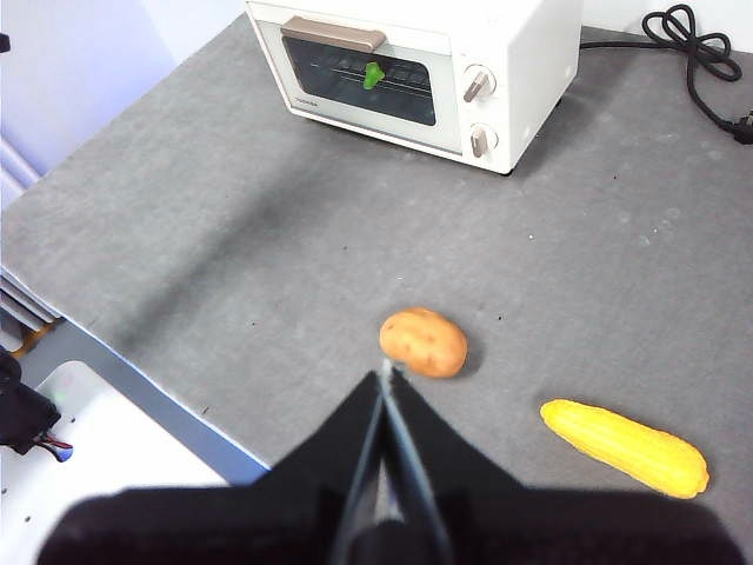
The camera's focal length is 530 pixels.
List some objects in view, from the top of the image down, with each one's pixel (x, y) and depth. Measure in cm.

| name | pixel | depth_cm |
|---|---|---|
| black power cord | [711, 51] | 71.3 |
| white toaster oven | [473, 82] | 54.4 |
| brown potato | [430, 344] | 50.3 |
| yellow corn cob | [661, 460] | 42.4 |

